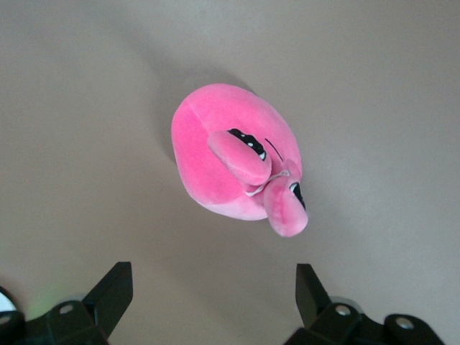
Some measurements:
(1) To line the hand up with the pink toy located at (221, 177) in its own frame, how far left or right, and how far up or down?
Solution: 0.2 centimetres to the left, 4.7 centimetres up
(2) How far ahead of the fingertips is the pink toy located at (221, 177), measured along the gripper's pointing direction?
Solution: 15.1 centimetres
